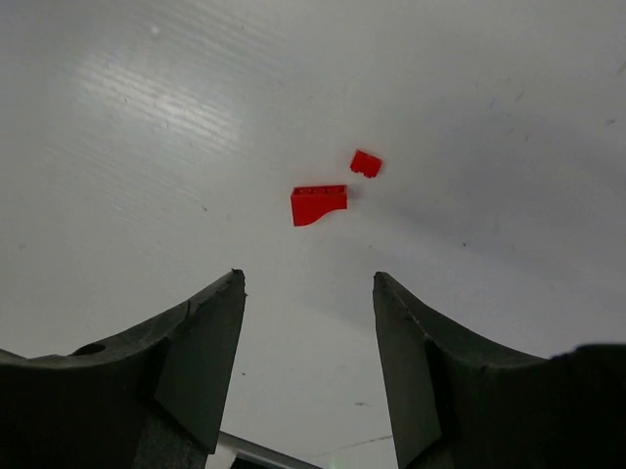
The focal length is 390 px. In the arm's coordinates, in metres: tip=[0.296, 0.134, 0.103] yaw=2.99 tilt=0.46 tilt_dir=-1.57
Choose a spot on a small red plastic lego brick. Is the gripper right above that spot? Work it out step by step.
Small red plastic lego brick: pixel (311, 202)
Spot straight below the gripper: (323, 208)
Offset right in the image ~ -0.008 m
Offset up in the image ~ 0.003 m
Image right, in the arm's axes = (cos(yaw), sin(yaw)) = (cos(2.99), sin(2.99)) = (-0.989, 0.151)
Image up, in the arm's axes = (-sin(yaw), cos(yaw)) = (-0.151, -0.989)
Move = offset right * image right + offset up * image up = -0.008 * (-0.989, 0.151) + 0.003 * (-0.151, -0.989) = (0.007, -0.004) m
Goal = tip + move = (0.296, 0.134) + (0.007, -0.004) = (0.303, 0.130) m
Distance to move = sqrt(0.007**2 + (-0.004)**2) = 0.008 m
Lined up (within 0.02 m)? 0.008 < 0.02, so yes
